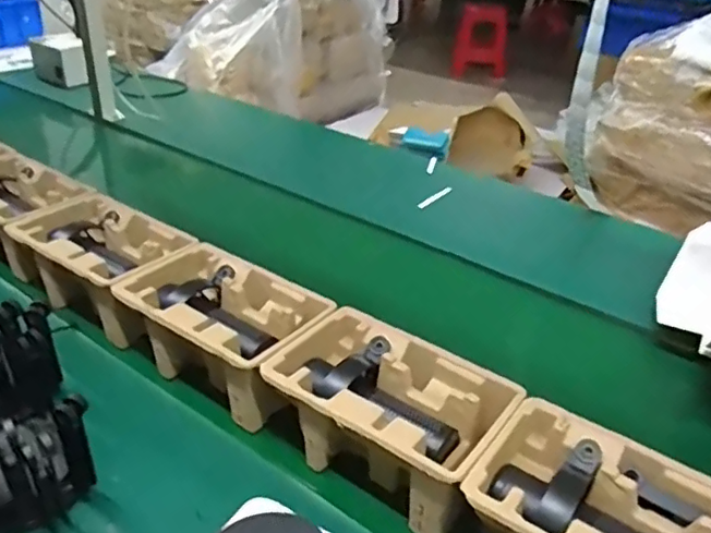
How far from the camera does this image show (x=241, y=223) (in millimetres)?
1762

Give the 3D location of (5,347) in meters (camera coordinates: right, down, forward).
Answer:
(-0.344, 0.079, 0.635)

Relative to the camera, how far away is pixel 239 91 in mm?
1842

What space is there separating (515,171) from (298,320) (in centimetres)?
154.7

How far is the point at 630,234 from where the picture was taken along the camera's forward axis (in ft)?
3.665

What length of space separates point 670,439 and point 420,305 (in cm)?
48.3

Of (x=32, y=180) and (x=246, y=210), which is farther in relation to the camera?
(x=246, y=210)

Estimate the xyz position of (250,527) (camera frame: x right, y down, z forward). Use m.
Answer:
(-0.081, 0.200, 0.495)

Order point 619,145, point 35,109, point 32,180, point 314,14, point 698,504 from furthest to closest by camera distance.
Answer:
point 314,14 > point 619,145 > point 35,109 > point 32,180 > point 698,504

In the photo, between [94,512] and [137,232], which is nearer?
[94,512]

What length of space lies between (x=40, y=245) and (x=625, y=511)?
73.7 centimetres

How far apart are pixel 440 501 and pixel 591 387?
19.22 inches

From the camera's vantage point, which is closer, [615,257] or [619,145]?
[615,257]

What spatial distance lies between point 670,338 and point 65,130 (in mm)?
1682

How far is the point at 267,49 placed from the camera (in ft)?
5.856

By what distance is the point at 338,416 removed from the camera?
0.583 metres

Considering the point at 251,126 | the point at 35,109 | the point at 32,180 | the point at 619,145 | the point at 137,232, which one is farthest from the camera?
the point at 619,145

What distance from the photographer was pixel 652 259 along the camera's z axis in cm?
102.2

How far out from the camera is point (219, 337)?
66.9 centimetres

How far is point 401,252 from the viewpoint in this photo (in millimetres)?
1179

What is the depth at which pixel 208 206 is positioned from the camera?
1810 mm

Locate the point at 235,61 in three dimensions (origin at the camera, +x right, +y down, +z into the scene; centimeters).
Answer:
(-32.9, -56.0, 175.9)

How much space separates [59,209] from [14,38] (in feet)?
4.839
